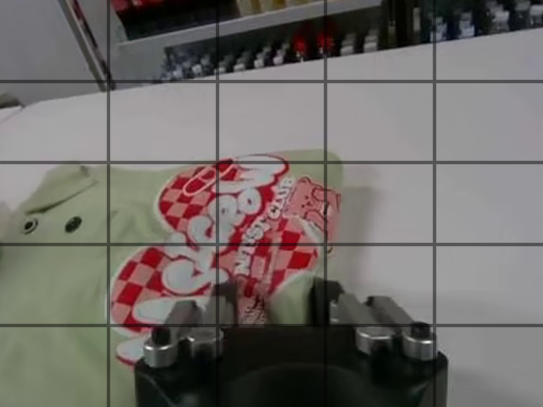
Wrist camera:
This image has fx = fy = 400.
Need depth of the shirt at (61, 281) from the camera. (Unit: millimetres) It's roughly 272 millimeters from the lens.
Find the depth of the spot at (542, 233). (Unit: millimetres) Roughly 231 millimeters.
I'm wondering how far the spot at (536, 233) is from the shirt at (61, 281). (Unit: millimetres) Roughly 307 millimeters.
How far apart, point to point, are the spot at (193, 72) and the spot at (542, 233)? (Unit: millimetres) It's about 1362 millimeters.
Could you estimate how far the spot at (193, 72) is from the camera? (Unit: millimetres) The camera is 1424 millimeters from the spot at (193, 72).
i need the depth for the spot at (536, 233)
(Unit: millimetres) About 232 millimeters.
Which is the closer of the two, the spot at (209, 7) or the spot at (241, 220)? The spot at (241, 220) is nearer.
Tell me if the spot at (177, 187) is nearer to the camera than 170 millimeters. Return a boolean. False
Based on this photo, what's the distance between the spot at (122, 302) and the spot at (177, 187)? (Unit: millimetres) Roughly 90 millimeters in a straight line.
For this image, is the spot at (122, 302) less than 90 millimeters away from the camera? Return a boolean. False
